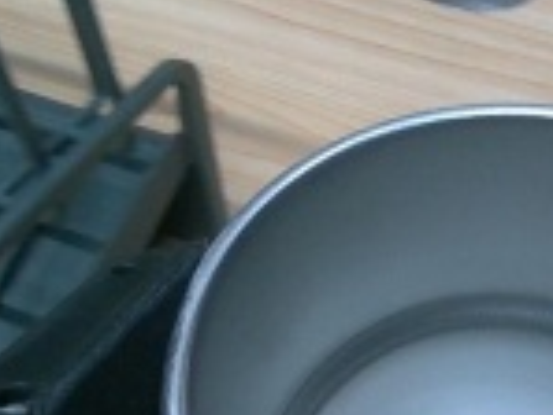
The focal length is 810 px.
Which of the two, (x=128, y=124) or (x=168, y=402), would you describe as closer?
(x=168, y=402)

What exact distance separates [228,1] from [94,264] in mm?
147

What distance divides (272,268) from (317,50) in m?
0.177

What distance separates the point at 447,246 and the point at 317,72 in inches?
6.17

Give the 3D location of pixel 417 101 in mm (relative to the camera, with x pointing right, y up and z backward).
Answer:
(42, 31, -237)

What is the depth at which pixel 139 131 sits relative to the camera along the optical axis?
0.178 m

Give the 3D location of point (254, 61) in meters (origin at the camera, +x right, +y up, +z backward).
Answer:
(-0.005, 0.045, -0.259)

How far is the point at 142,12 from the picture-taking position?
0.927 feet

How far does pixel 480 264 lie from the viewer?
4.12 inches

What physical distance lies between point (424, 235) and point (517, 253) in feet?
0.043

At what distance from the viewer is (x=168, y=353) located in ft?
0.263

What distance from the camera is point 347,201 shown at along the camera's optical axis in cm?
9.6

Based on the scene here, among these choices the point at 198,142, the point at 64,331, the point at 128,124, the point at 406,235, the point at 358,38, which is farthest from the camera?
the point at 358,38

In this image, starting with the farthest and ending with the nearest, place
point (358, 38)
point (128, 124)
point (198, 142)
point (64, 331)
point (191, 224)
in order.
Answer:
1. point (358, 38)
2. point (191, 224)
3. point (198, 142)
4. point (128, 124)
5. point (64, 331)

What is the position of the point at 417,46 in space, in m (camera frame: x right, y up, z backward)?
(0.045, 0.051, -0.256)

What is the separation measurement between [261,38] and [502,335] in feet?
0.575

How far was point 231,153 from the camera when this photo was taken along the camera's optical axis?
0.758ft

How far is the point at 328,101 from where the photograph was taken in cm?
24.1

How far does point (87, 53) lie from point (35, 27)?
0.144m

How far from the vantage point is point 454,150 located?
0.096 metres

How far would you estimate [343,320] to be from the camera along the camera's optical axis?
0.103 metres

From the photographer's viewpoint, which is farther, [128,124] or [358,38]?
[358,38]
